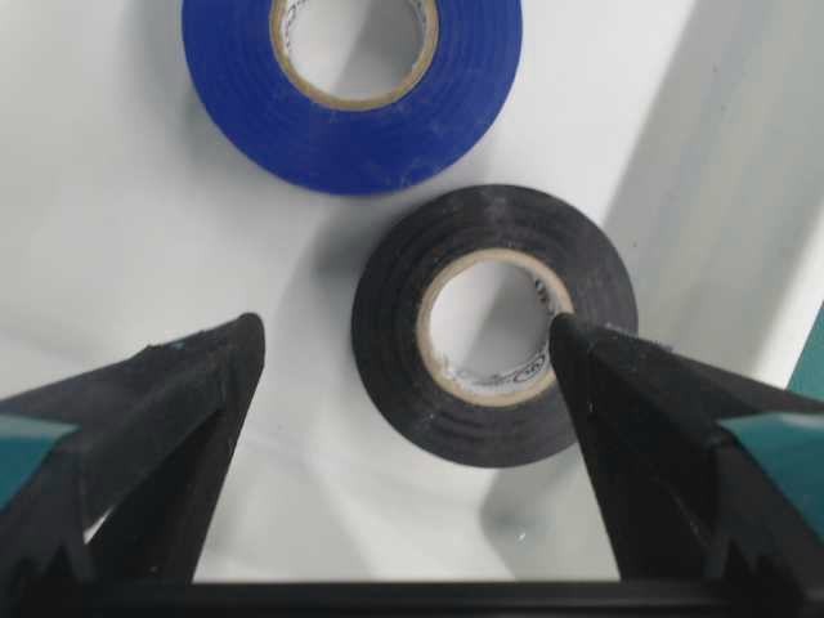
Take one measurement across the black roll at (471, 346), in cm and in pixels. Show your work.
Actual span ≈ 6.5 cm
Opposite edges: (416, 444), (557, 197)
Apparent span = √((557 - 416)² + (444 - 197)²) = 284 px
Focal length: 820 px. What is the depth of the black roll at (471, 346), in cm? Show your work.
Depth = focal length · actual span / apparent span = 820 · 6.5 / 284 = 18.8 cm
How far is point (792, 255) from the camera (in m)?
0.172
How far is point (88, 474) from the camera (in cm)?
9.6
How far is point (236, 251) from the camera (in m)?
0.202
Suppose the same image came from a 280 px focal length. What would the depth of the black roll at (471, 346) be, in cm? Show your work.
Depth = focal length · actual span / apparent span = 280 · 6.5 / 284 = 6.4 cm
